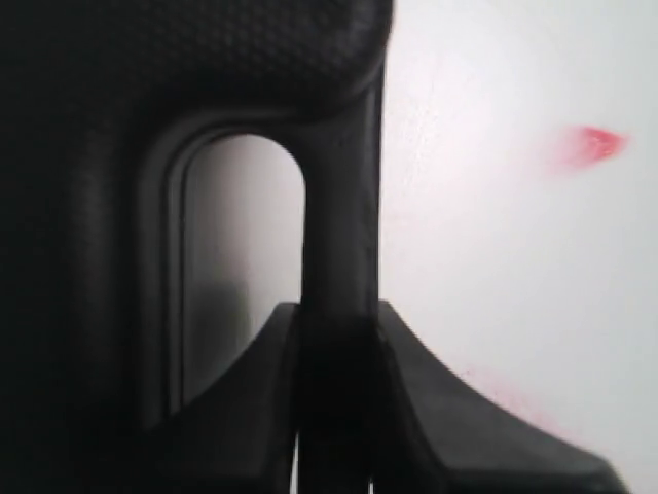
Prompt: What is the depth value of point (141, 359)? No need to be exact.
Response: That's 3 inches.

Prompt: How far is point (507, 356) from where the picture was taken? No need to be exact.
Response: I'd say 7 inches.

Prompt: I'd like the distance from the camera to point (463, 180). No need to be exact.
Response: 6 inches or so.

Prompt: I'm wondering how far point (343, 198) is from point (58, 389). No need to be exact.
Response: Estimated: 2 inches.

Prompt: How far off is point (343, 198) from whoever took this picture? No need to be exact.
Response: Depth: 3 inches.

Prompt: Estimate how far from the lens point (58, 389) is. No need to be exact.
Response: It's roughly 3 inches from the lens.

